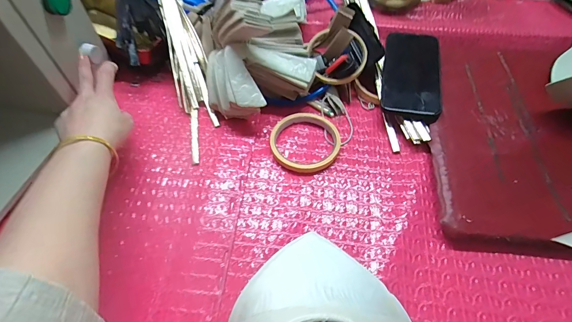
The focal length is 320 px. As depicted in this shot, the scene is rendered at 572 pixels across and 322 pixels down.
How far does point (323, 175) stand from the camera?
15.63 inches

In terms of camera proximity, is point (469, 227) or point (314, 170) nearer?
point (469, 227)

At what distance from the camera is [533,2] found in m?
0.564

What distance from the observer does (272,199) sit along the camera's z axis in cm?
37.5

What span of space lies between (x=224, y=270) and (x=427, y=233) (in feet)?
0.713

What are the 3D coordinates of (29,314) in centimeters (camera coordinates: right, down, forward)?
(-12.1, 7.3, 15.2)

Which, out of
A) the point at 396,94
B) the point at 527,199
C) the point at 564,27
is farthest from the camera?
the point at 564,27

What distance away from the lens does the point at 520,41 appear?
0.505m

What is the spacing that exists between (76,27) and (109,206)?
9.22 inches

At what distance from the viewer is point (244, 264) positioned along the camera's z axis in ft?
1.082

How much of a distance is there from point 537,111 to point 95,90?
53.7cm

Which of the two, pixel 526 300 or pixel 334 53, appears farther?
pixel 334 53

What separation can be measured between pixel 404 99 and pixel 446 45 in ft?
0.505

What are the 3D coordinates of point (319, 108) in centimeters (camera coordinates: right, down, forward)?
(4.8, -7.4, 45.5)

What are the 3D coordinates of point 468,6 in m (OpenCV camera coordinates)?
(0.309, -0.261, 0.546)

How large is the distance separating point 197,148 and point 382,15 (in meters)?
0.373

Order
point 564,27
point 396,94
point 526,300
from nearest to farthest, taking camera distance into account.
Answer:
point 526,300, point 396,94, point 564,27

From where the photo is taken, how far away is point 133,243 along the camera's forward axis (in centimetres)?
34.5

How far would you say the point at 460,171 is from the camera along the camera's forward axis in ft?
1.241

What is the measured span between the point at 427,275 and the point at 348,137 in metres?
0.190

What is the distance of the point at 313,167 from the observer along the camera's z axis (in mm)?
403

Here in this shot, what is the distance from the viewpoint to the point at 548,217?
0.333 metres

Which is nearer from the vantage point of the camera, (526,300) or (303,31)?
(526,300)
